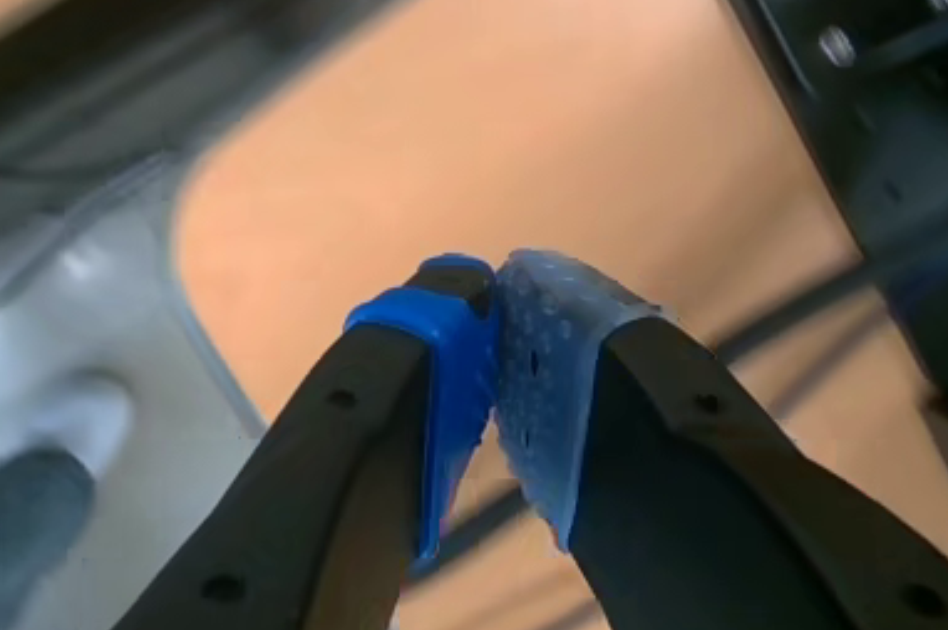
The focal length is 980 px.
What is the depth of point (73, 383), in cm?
115.2
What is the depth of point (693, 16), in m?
0.37
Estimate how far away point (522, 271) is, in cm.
12.5
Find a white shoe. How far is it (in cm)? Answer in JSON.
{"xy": [83, 415], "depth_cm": 109.4}
